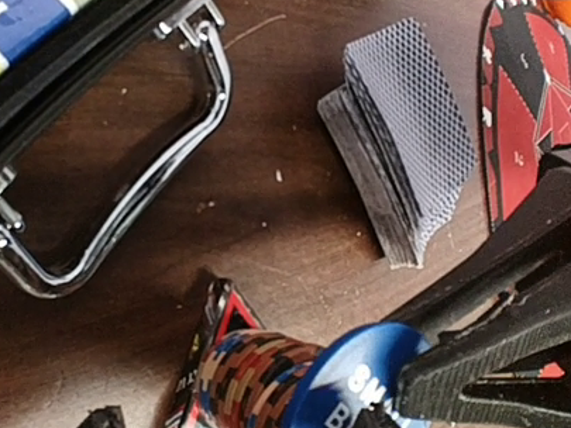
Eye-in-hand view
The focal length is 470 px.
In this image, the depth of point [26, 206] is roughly 129mm.
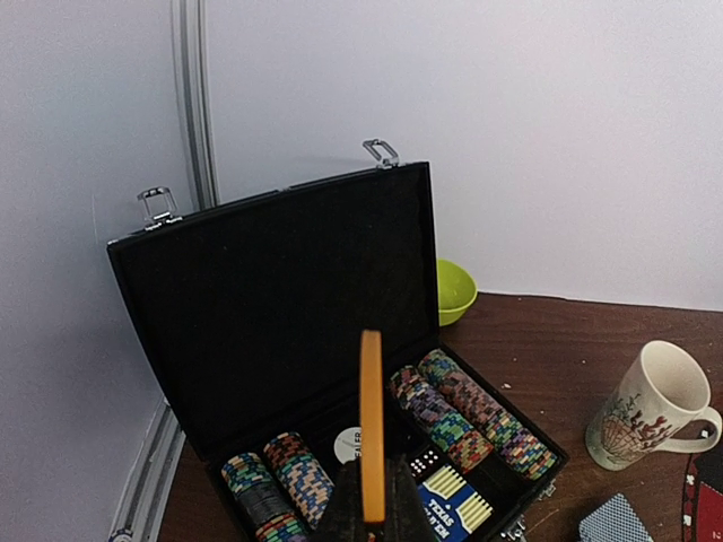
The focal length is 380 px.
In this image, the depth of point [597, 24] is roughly 334mm.
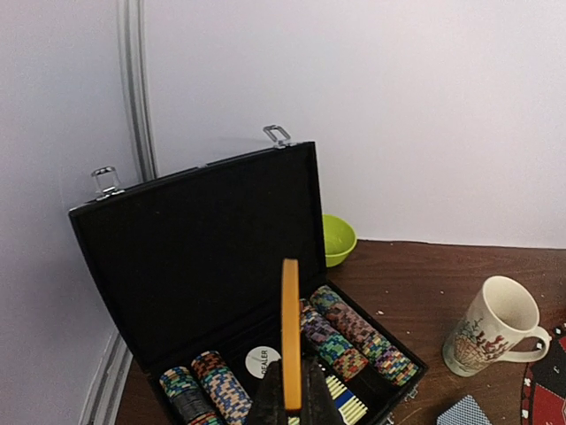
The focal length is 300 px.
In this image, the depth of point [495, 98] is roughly 416mm.
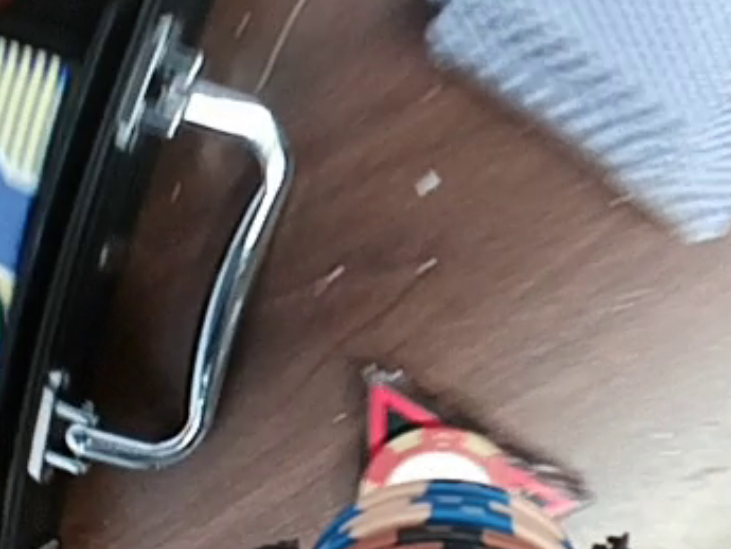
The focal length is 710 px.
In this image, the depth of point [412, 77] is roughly 185mm.
